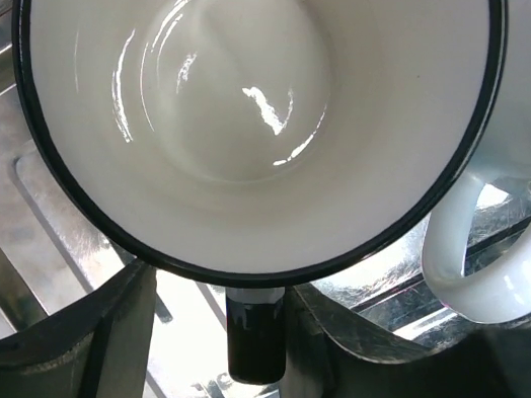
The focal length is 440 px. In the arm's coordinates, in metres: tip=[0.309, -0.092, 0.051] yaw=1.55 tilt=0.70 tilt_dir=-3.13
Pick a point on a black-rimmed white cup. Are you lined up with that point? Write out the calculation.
Black-rimmed white cup: pixel (257, 103)
Spot straight below the gripper: (214, 242)
Gap right in the picture ≈ 0.016 m
Gap up in the picture ≈ 0.054 m
Picture right, in the arm's axes = (cos(yaw), sin(yaw)) = (cos(1.55), sin(1.55)) = (0.021, 1.000)
Picture up, in the arm's axes = (-sin(yaw), cos(yaw)) = (-1.000, 0.021)
Move = gap right · picture right + gap up · picture up = 0.016 · (0.021, 1.000) + 0.054 · (-1.000, 0.021) = (-0.054, 0.017) m
New position = tip + move = (0.309, -0.092) + (-0.054, 0.017) = (0.255, -0.075) m
Length of the move = √((-0.054)² + 0.017²) = 0.057 m
Lined up (within 0.02 m)? 0.057 ≥ 0.02, so no
